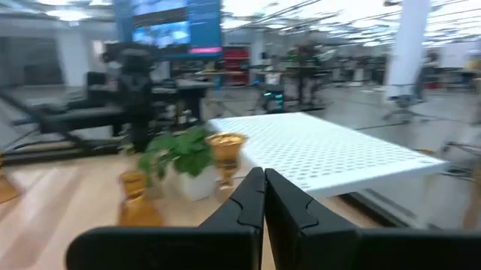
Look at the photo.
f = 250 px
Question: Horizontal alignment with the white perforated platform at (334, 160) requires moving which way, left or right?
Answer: right

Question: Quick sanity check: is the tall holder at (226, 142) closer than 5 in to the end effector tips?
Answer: yes

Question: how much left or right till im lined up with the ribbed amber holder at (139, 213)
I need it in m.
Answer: left: 0.165 m

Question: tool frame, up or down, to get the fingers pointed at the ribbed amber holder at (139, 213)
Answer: down

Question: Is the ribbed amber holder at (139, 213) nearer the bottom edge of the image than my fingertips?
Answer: yes

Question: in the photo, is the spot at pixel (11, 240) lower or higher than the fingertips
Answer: lower

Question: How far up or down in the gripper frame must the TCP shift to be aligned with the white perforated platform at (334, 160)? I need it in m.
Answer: down: 0.076 m

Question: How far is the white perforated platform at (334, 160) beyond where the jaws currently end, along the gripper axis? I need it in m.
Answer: approx. 0.173 m

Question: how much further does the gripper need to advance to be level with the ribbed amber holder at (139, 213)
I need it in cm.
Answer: approx. 21.1 cm

